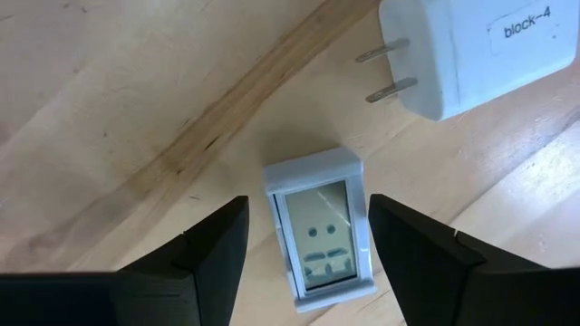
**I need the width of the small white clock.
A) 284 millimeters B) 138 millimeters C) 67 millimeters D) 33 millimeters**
D)

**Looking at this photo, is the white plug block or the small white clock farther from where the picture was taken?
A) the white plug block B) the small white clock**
B)

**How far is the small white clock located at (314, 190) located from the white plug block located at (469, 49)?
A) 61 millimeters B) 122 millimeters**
A)

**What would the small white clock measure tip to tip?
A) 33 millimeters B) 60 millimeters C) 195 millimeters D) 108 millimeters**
B)

